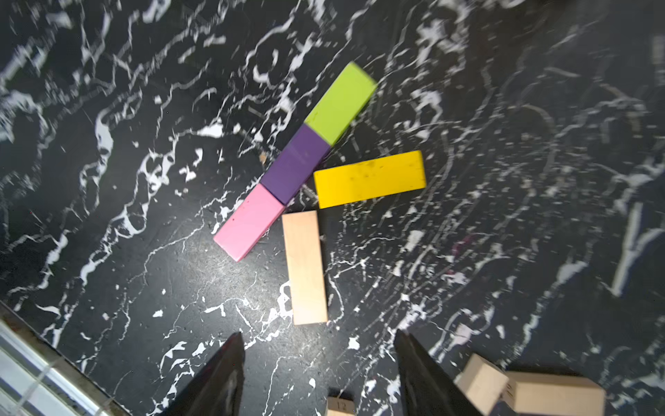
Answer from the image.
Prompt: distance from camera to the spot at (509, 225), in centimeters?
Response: Close to 20.8 cm.

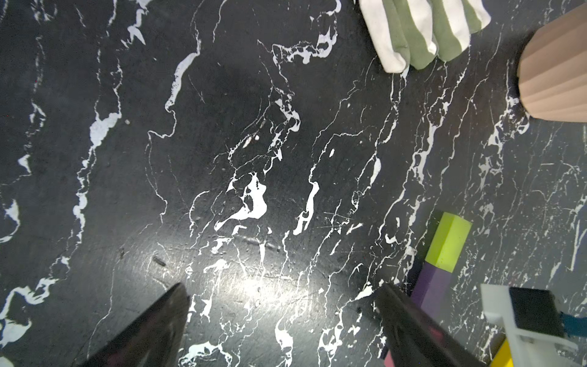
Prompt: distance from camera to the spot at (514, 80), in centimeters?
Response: Close to 25.4 cm.

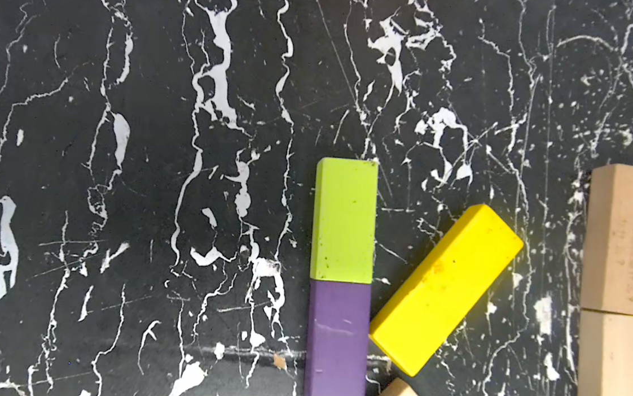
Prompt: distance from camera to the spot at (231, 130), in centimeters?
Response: Close to 21.1 cm.

